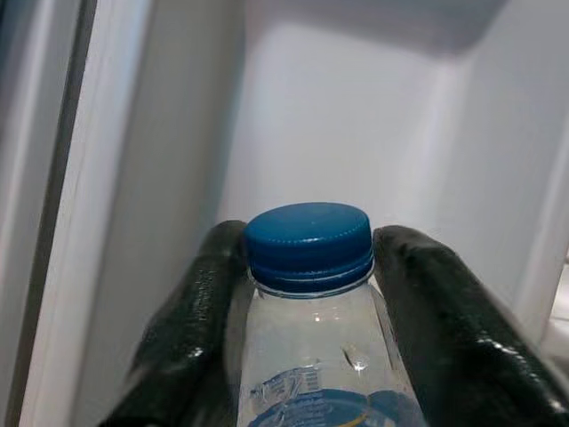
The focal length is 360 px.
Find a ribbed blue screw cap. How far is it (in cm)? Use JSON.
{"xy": [307, 248], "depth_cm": 7.4}
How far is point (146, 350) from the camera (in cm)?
5.8
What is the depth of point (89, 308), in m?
0.106
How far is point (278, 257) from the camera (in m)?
0.075
